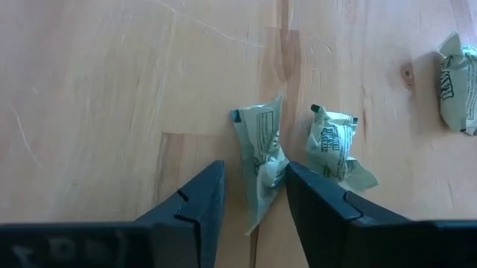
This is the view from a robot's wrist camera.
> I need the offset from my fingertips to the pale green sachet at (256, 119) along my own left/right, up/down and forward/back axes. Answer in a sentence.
Reaching the pale green sachet at (256, 119) means the fingers travel 0.002 metres left, 0.022 metres up and 0.011 metres forward.
